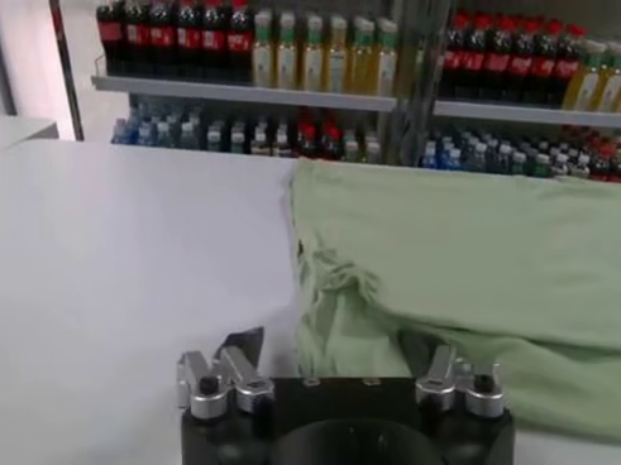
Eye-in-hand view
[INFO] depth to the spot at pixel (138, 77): 1.13 m
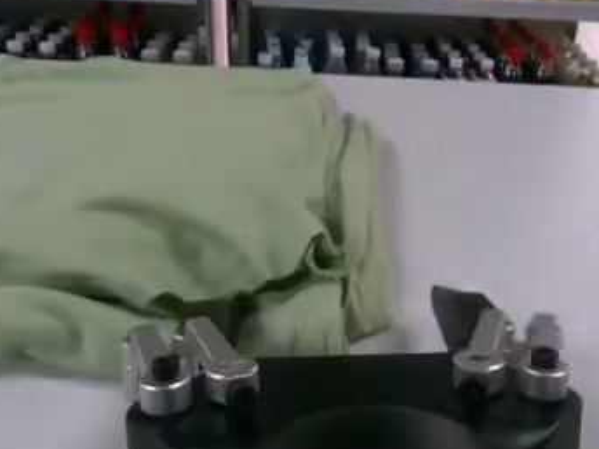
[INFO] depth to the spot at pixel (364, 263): 0.26 m
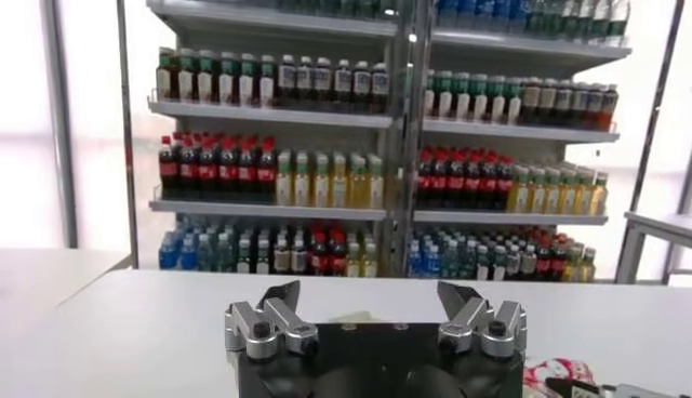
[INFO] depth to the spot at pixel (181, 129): 1.49 m
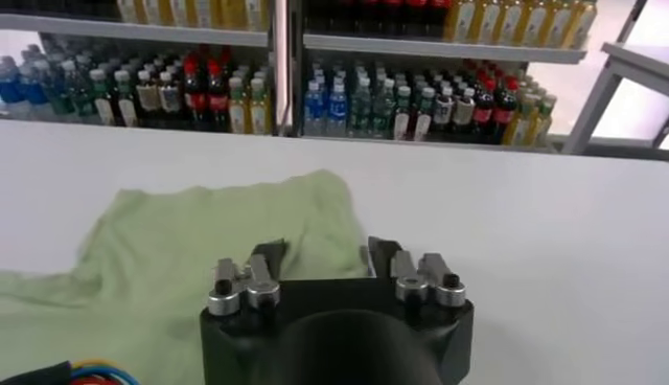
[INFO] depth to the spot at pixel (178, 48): 1.05 m
